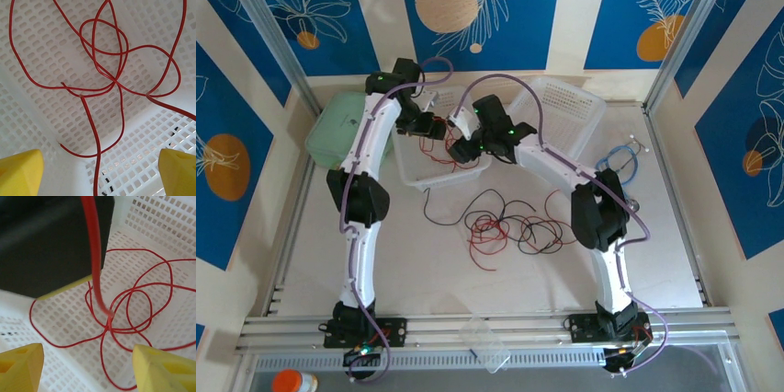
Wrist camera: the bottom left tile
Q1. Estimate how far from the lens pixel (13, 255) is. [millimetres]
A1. The estimated depth of pixel (13, 255) from the camera is 51 mm.

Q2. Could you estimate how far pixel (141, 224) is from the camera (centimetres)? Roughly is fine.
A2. In this image, the depth of pixel (141, 224) is roughly 33 cm.

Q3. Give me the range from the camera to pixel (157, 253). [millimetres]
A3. The range from the camera to pixel (157, 253) is 328 mm.

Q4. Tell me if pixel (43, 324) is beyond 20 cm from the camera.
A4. yes

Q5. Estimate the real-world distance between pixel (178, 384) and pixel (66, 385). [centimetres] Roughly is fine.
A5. distance from pixel (178, 384) to pixel (66, 385) is roughly 15 cm

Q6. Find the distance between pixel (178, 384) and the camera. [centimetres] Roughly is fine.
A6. The camera sees pixel (178, 384) at a depth of 6 cm.

